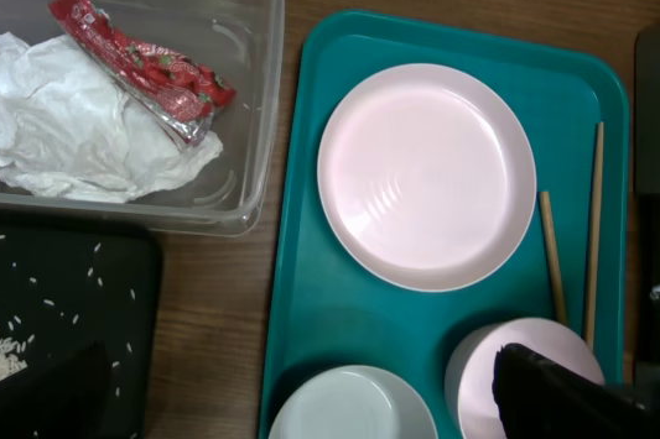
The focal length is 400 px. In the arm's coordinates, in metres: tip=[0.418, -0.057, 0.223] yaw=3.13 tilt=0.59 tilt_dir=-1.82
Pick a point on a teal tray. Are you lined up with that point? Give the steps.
Teal tray: pixel (348, 319)
Where the gripper would land: (257, 291)
Gap right in the picture ≈ 0.073 m
Gap up in the picture ≈ -0.022 m
Picture right, in the arm's axes = (cos(yaw), sin(yaw)) = (cos(3.13), sin(3.13)) = (-1.000, 0.012)
Picture up, in the arm's axes = (-sin(yaw), cos(yaw)) = (-0.012, -1.000)
Move = gap right · picture right + gap up · picture up = 0.073 · (-1.000, 0.012) + (-0.022) · (-0.012, -1.000) = (-0.073, 0.023) m
New position = tip + move = (0.418, -0.057) + (-0.073, 0.023) = (0.345, -0.034) m
Length of the move = √((-0.073)² + 0.023²) = 0.077 m
Lined up (within 0.02 m)? 0.077 ≥ 0.02, so no
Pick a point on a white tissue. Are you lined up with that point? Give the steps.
White tissue: pixel (46, 127)
Where the gripper would land: (257, 291)
Gap right in the picture ≈ -0.152 m
Gap up in the picture ≈ 0.116 m
Picture right, in the arm's axes = (cos(yaw), sin(yaw)) = (cos(3.13), sin(3.13)) = (-1.000, 0.012)
Picture up, in the arm's axes = (-sin(yaw), cos(yaw)) = (-0.012, -1.000)
Move = gap right · picture right + gap up · picture up = -0.152 · (-1.000, 0.012) + 0.116 · (-0.012, -1.000) = (0.151, -0.118) m
New position = tip + move = (0.418, -0.057) + (0.151, -0.118) = (0.569, -0.175) m
Length of the move = √(0.151² + (-0.118)²) = 0.192 m
Lined up (within 0.02 m)? 0.192 ≥ 0.02, so no
